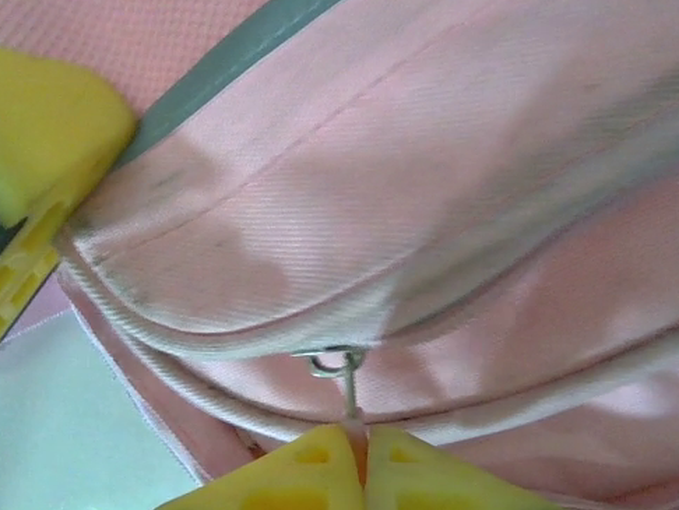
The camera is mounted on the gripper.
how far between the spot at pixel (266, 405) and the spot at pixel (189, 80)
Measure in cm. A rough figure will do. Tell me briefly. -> That's roughly 7 cm.
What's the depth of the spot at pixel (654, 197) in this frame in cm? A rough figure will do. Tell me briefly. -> It's roughly 11 cm from the lens.
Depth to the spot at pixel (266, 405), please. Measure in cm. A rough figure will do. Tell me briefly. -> Roughly 13 cm.
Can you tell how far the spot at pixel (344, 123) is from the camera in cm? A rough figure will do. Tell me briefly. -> Somewhere near 10 cm.
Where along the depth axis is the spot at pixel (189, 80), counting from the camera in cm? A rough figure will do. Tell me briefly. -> Somewhere near 11 cm.
